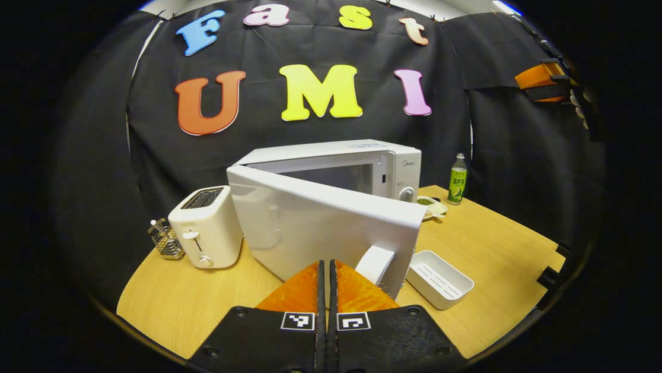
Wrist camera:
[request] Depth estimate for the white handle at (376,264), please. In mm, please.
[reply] 126 mm
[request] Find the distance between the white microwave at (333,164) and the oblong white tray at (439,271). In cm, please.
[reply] 33.3 cm
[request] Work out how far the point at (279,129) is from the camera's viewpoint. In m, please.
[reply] 0.681 m
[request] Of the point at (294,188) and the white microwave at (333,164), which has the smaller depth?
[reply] The point at (294,188)
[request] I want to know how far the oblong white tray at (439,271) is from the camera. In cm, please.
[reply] 29.9 cm
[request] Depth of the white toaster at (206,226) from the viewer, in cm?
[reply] 30.0 cm
